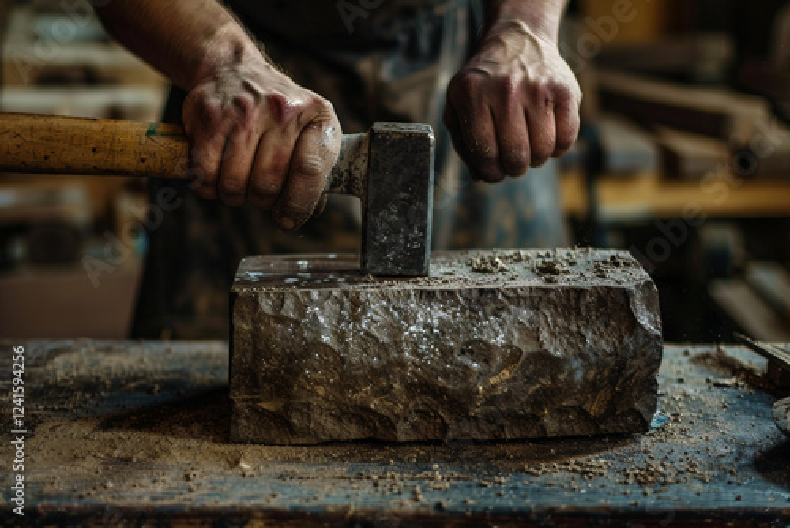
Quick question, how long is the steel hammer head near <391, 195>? 4.0in
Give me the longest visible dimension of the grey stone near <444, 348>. 10.7in
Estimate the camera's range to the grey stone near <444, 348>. 28.8in
